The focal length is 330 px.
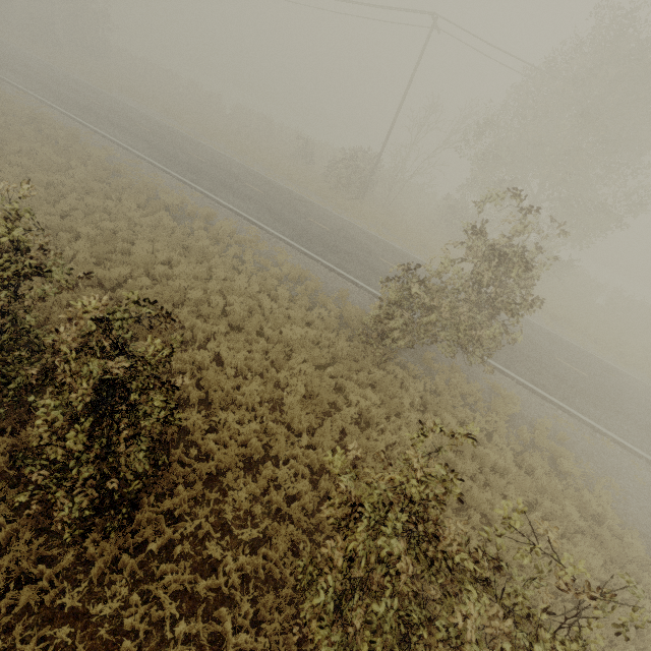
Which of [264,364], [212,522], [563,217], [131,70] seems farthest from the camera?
[131,70]

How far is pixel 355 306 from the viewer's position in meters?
13.4

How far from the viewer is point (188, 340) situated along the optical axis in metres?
9.38

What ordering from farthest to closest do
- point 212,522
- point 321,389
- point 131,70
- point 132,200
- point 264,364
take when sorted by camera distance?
point 131,70, point 132,200, point 264,364, point 321,389, point 212,522

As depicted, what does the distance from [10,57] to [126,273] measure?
101 feet

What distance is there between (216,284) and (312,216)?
1053cm

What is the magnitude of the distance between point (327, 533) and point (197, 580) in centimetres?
244

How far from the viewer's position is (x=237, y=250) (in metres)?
13.8

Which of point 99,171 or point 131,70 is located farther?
point 131,70

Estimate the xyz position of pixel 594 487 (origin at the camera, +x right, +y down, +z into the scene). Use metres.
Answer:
(8.03, 4.84, 9.72)

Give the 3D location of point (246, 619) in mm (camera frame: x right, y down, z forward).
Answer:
(-1269, 4739, 5238)

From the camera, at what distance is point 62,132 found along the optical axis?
17.2 metres

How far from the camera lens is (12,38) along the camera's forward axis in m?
31.7

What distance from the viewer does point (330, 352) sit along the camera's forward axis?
11.0m

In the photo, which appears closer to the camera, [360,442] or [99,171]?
[360,442]

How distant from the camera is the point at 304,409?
836 centimetres

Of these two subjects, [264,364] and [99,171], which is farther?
[99,171]

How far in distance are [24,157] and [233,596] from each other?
1824 cm

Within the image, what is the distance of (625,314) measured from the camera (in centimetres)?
2658

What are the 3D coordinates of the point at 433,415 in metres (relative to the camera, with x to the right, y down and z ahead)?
(3.50, 2.91, 10.51)
